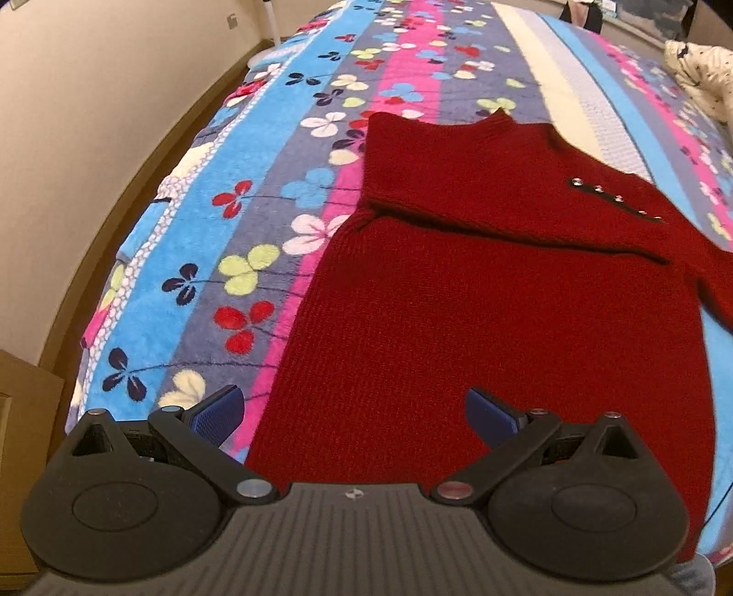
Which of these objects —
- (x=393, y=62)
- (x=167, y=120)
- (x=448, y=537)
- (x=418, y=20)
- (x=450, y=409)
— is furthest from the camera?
(x=167, y=120)

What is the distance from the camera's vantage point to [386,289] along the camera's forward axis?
0.322m

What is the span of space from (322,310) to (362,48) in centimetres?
68.1

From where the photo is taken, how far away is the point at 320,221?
1.275 feet

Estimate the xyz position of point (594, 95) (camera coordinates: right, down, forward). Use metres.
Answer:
(0.562, -0.502, 0.538)

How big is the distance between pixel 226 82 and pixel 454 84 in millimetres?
1590

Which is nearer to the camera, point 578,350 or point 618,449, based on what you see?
point 618,449

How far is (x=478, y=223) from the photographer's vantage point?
0.343 m

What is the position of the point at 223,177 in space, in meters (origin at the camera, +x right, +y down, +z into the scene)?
(-0.191, -0.187, 0.439)

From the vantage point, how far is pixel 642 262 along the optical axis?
0.318 m

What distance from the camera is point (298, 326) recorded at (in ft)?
1.031

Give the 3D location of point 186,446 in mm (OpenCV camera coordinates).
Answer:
(-42, 34, 72)

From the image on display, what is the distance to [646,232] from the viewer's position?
1.078 feet

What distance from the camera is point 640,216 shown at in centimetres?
34.1

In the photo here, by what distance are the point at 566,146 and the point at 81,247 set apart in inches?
57.62

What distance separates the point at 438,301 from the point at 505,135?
1.006 feet

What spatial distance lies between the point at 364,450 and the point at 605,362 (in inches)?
9.98

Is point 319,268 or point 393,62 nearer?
point 319,268

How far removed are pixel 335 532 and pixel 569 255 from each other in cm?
38.7

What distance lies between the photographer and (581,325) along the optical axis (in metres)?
0.295

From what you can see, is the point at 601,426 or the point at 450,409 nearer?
the point at 601,426

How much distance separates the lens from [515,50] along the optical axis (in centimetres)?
63.1

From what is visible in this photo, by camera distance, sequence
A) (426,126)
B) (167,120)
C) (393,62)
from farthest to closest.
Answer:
(167,120)
(393,62)
(426,126)
